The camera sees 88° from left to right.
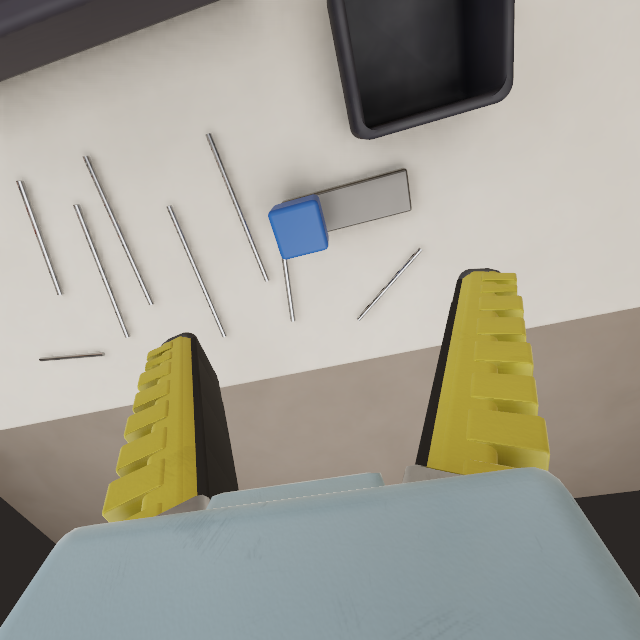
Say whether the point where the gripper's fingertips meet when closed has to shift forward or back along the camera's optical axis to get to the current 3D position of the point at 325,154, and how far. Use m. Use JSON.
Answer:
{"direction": "forward", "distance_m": 0.212}

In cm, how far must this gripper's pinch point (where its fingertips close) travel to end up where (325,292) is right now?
29.3

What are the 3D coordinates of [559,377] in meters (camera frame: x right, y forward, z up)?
(1.019, 1.403, -0.245)

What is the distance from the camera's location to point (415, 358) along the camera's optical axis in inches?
54.17

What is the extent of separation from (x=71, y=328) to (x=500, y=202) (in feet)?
1.912

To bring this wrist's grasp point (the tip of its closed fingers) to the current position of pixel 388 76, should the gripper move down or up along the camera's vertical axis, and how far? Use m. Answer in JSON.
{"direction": "up", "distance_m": 0.235}

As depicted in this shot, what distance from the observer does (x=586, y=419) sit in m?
1.515

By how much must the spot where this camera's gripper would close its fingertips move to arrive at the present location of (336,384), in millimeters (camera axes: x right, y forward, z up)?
(70, 1315, -280)

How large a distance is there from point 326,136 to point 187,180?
161 millimetres

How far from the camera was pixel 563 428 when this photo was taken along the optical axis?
154.7 cm

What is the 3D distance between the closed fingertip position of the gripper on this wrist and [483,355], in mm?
71

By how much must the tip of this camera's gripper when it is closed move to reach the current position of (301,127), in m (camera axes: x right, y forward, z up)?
(-0.022, 0.200, 0.204)

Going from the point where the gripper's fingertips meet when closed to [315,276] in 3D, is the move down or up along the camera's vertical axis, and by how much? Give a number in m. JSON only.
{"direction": "up", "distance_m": 0.060}

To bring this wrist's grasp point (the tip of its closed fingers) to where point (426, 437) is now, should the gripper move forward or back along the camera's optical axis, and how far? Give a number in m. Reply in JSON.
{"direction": "back", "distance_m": 0.072}

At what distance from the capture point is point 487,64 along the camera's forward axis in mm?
262

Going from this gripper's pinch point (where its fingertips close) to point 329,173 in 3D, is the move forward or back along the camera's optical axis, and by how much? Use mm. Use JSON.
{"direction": "forward", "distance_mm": 220}

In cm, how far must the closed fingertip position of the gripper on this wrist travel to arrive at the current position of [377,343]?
33.7

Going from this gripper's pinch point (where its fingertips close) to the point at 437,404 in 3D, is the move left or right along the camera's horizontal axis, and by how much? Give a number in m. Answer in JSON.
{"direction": "right", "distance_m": 0.024}

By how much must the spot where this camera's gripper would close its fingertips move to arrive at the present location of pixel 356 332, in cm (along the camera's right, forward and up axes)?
(4.8, 31.9, -1.2)

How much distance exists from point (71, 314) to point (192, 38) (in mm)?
372
